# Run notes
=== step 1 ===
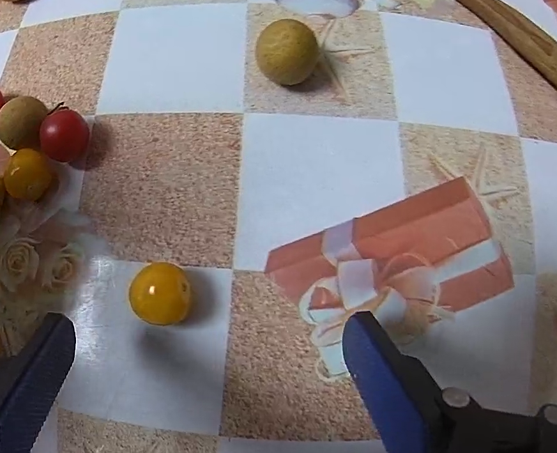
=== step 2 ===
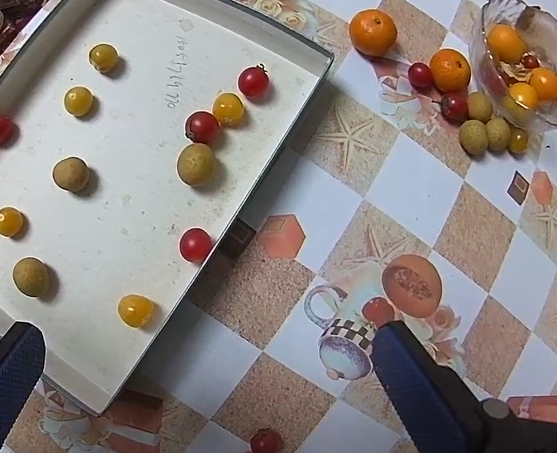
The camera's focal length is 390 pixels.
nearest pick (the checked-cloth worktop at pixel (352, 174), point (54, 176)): point (54, 176)
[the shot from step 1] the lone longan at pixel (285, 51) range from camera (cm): 14.0
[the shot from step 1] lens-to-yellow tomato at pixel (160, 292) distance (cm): 12.3
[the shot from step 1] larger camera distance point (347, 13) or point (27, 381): point (347, 13)
